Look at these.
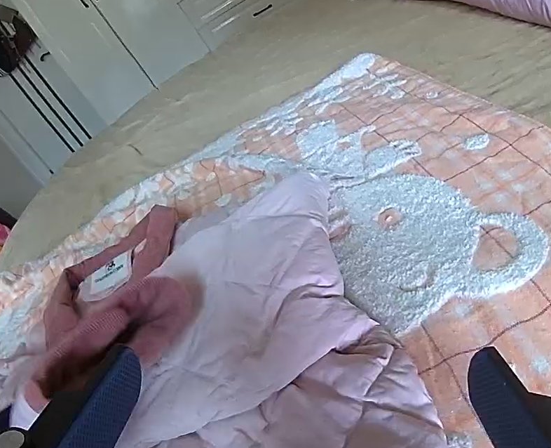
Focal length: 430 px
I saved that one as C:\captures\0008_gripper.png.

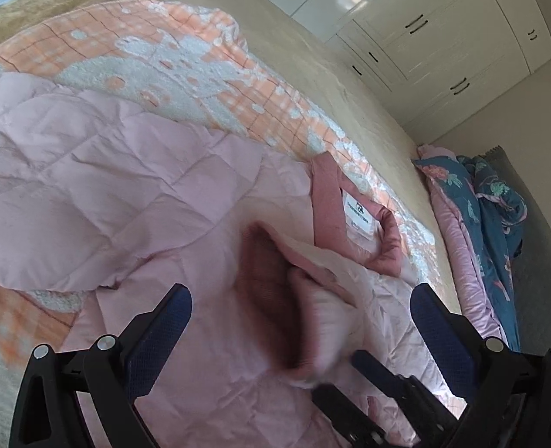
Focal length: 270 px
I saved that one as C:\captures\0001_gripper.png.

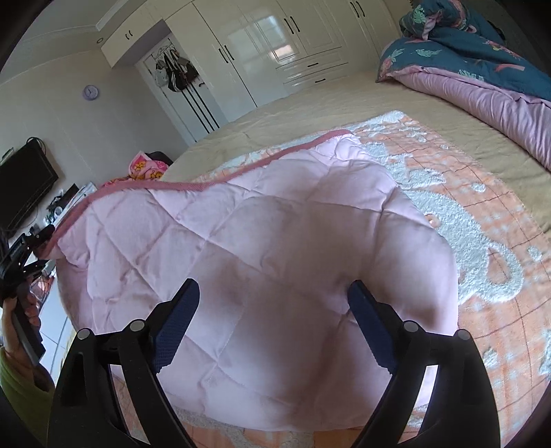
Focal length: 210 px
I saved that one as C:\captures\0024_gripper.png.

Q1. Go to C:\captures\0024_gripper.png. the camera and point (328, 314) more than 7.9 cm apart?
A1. yes

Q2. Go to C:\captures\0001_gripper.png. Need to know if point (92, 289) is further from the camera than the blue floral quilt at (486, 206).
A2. no

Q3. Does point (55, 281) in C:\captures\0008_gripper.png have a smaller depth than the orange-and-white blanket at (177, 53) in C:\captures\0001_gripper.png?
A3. no

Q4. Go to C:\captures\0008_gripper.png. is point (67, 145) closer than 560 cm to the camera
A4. yes

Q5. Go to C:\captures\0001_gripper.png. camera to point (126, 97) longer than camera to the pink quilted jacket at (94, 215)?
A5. yes

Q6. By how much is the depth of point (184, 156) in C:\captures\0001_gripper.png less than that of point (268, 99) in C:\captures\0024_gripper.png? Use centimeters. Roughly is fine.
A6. 189 cm

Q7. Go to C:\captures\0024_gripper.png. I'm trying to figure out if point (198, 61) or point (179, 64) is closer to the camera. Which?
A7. point (198, 61)

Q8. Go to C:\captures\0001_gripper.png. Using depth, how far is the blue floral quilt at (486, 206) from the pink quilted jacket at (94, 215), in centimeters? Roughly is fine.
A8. 149 cm

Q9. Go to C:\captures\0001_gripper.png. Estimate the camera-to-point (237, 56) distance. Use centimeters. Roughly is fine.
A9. 42 cm

